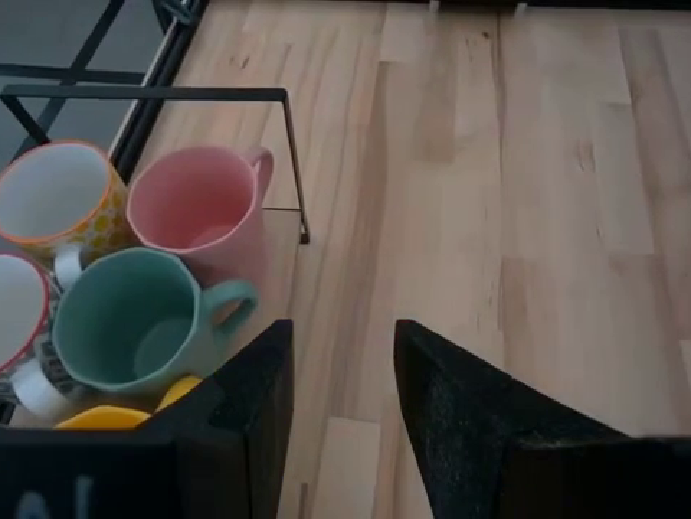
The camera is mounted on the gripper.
Does the surface at <380, 441> or the surface at <471, 464> sit farther from the camera?
[A] the surface at <380, 441>
[B] the surface at <471, 464>
A
Judging by depth only, is the surface at <481, 385> nearer to the viewer than the surface at <177, 224>?
[A] Yes
[B] No
A
From the camera, how far is the surface at <377, 237>?
[A] 1364 mm
[B] 785 mm
[C] 452 mm
C
is the surface at <36, 413> more distant from the lens than the surface at <544, 304>
[A] Yes
[B] No
B
Any idea how far the surface at <471, 464> is from the surface at <377, 237>?
[A] 1232 mm
[B] 689 mm
[C] 385 mm
C
how far apart the surface at <36, 413> and the surface at <544, 304>
[A] 386 mm
[B] 93 mm
[C] 190 mm
A
